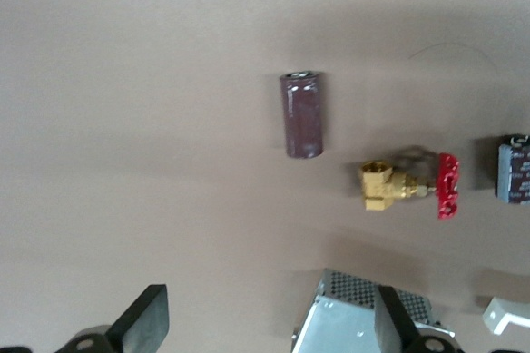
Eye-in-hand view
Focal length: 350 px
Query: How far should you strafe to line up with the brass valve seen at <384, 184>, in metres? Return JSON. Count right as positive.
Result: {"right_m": 0.081}
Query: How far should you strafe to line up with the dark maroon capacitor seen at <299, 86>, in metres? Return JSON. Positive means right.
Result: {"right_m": 0.015}
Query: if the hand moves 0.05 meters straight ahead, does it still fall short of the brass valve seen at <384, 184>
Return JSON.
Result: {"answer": true}
